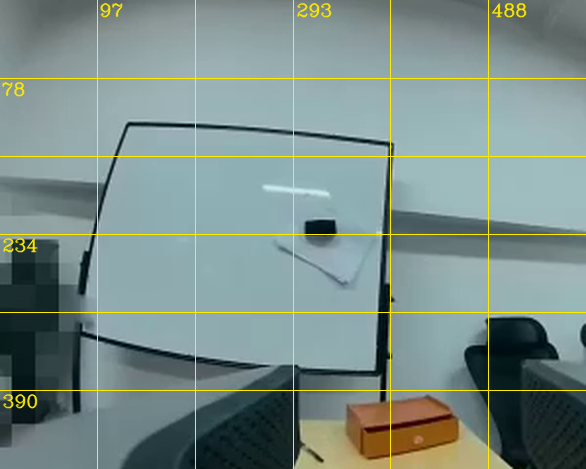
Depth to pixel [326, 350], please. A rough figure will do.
99 cm
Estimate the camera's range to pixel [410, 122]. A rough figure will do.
128 cm
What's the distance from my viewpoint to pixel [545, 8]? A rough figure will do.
118 cm
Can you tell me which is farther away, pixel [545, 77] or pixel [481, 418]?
pixel [545, 77]
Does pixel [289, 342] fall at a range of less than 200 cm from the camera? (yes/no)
yes
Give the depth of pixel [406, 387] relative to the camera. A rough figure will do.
115 cm
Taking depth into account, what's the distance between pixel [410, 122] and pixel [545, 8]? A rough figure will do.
147 cm
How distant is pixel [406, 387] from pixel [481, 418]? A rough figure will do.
40 cm
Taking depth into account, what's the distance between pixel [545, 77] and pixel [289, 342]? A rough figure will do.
204 cm
